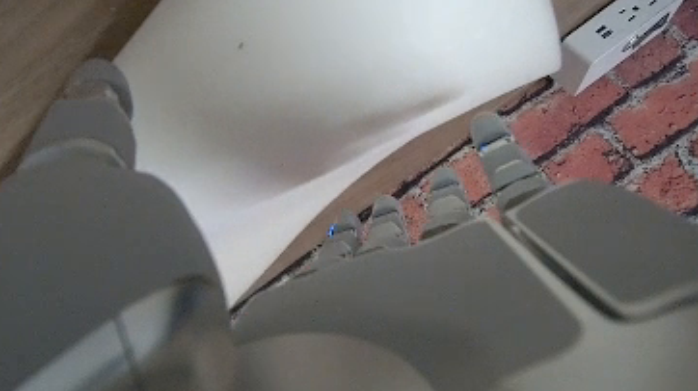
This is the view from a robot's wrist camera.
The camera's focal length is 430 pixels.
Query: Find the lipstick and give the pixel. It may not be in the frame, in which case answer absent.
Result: absent
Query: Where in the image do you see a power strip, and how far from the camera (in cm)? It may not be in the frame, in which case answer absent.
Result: (x=627, y=12), 52.5 centimeters
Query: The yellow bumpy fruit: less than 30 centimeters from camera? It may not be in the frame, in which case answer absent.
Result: absent
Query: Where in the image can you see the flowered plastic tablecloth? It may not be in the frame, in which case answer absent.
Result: absent
